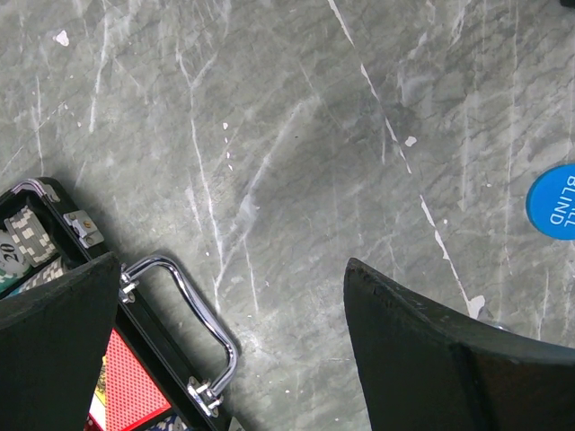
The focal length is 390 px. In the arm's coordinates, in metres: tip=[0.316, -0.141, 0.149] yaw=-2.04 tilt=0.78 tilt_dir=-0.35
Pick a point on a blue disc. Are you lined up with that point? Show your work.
Blue disc: at (570, 197)
Spot straight below the gripper: (262, 221)
Gap right in the picture ≈ 0.202 m
Gap up in the picture ≈ 0.022 m
Picture right, in the arm's axes = (cos(yaw), sin(yaw)) = (cos(-2.04), sin(-2.04)) = (-0.452, -0.892)
Picture up, in the arm's axes = (-sin(yaw), cos(yaw)) = (0.892, -0.452)
Move = gap right × picture right + gap up × picture up = 0.202 × (-0.452, -0.892) + 0.022 × (0.892, -0.452) = (-0.072, -0.190) m
Target = tip + move = (0.316, -0.141) + (-0.072, -0.190) = (0.244, -0.331) m
Distance to move = √((-0.072)² + (-0.190)²) = 0.203 m
Lined up (within 0.02 m)? 0.203 ≥ 0.02, so no
